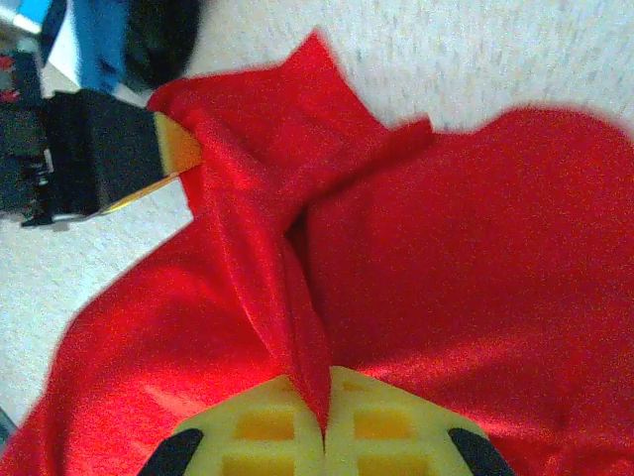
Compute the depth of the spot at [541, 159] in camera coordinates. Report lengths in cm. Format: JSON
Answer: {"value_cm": 19.4}
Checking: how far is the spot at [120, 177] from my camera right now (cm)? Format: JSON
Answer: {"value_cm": 19.3}
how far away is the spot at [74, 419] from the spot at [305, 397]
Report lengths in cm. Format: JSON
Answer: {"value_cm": 10.0}
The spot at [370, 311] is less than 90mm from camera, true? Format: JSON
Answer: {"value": false}
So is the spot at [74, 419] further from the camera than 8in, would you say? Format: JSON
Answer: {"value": false}
